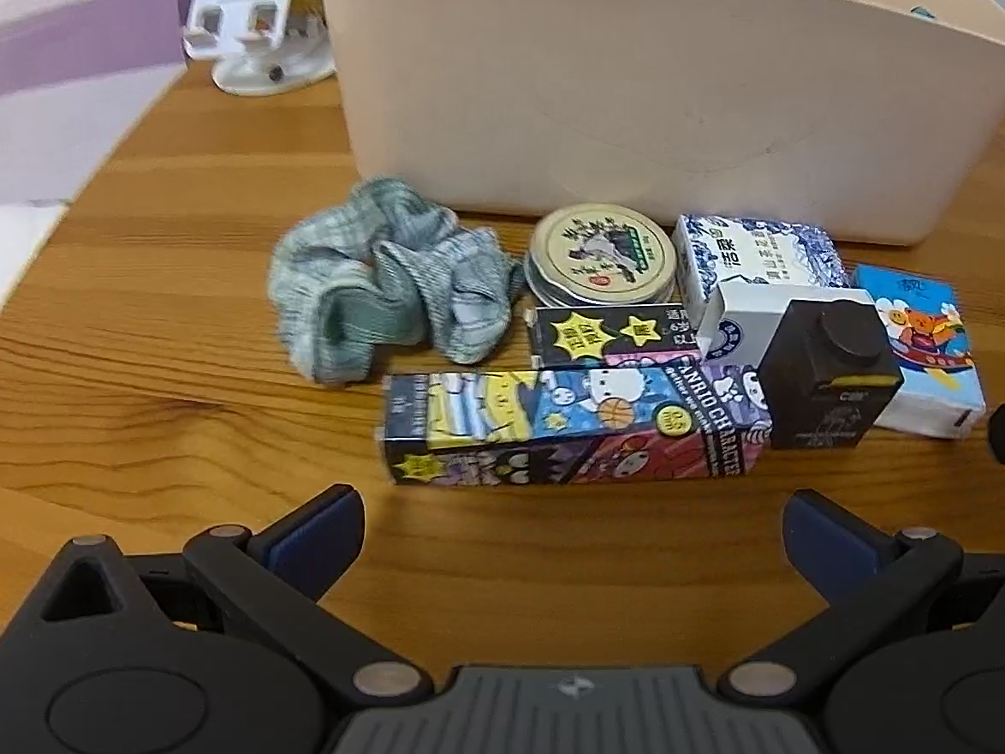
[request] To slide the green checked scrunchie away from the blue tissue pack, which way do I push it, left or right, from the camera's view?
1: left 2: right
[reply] 1
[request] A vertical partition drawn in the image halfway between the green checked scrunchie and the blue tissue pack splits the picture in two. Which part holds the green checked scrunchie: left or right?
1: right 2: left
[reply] 2
